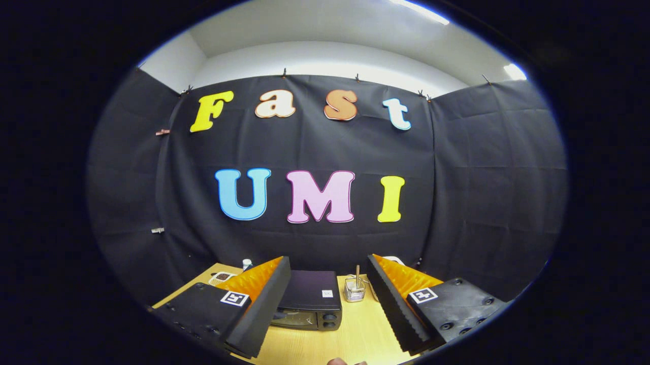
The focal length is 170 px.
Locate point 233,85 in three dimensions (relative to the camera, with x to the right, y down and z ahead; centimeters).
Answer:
(-71.7, -89.0, 84.2)

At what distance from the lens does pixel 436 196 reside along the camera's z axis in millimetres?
980

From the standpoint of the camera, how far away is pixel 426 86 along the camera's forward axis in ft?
3.561

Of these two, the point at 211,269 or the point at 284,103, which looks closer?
the point at 211,269

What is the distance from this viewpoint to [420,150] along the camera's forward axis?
1.008 meters

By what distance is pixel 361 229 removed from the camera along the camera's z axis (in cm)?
92.4

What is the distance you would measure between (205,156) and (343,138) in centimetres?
87.6

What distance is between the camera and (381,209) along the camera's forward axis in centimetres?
94.3

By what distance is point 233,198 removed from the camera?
0.841m

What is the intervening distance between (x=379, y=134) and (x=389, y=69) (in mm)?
862

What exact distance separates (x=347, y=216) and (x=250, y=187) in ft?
1.895

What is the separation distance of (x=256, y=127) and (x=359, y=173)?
27.27 inches

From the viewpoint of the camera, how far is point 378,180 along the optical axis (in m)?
0.948

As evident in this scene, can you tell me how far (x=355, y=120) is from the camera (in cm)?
95.3

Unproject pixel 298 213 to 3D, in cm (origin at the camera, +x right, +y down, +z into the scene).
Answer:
(-16.9, 15.0, 88.6)

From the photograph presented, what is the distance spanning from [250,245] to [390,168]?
98.8 cm

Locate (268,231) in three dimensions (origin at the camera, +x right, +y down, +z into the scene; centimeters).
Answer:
(-34.2, 27.2, 86.3)

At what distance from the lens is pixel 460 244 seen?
0.768 m

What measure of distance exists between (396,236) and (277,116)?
113.1 cm
